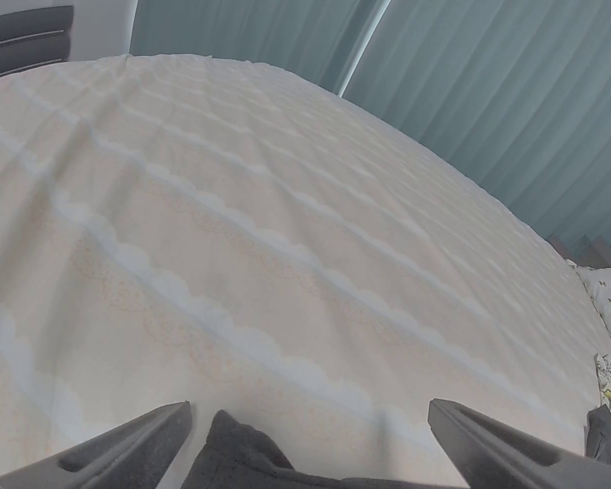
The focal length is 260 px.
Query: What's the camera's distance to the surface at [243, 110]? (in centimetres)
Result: 38.0 cm
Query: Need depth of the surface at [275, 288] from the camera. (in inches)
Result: 6.1 in
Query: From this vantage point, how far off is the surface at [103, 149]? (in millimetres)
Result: 189 mm
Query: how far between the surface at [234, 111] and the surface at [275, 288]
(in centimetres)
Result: 31.7 cm
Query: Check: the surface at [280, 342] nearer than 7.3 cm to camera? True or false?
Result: False
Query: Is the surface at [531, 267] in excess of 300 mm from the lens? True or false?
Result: True
